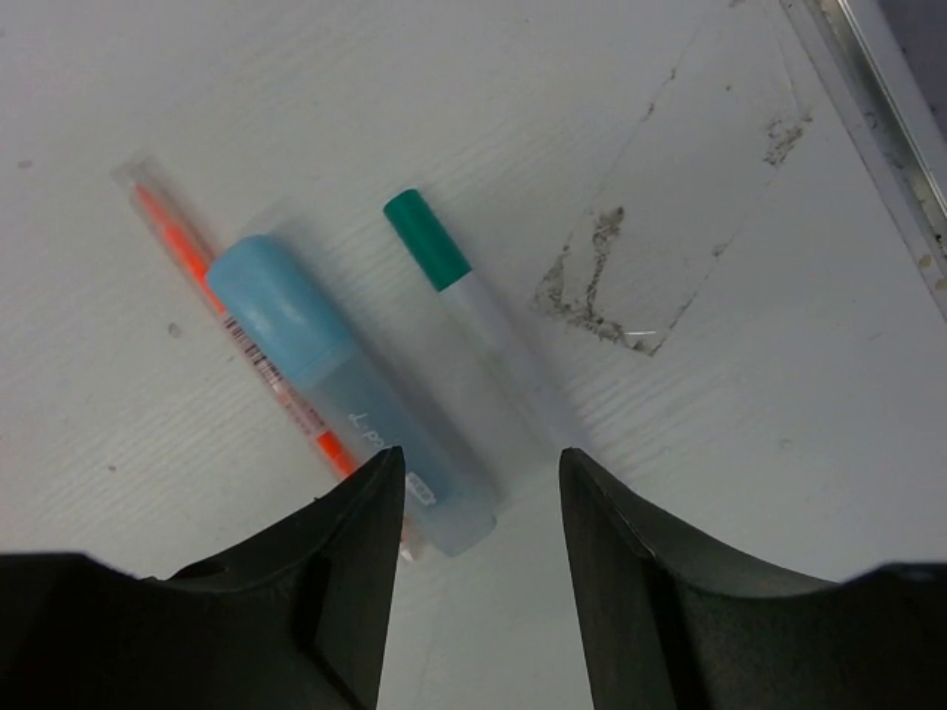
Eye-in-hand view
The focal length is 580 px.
end effector to the white pen at column 500, row 348 axial: 0.04 m
the blue pen at column 258, row 280 lateral position vs fingertips: left by 0.06 m
remaining TCP advance to the blue pen at column 258, row 280: 0.04 m
